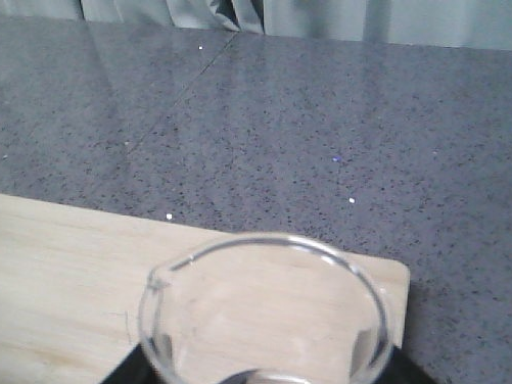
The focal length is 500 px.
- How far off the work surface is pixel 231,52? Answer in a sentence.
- It's 0.0 centimeters up.
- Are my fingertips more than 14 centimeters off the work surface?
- no
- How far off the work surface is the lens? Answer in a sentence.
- The camera is at 20.7 centimeters.
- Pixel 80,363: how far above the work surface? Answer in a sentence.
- It's 1.8 centimeters up.
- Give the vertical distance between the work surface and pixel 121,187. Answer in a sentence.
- Its height is 0.0 centimeters.
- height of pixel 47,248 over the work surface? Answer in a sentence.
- It's 1.8 centimeters up.
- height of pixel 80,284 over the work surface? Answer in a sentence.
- Its height is 1.8 centimeters.
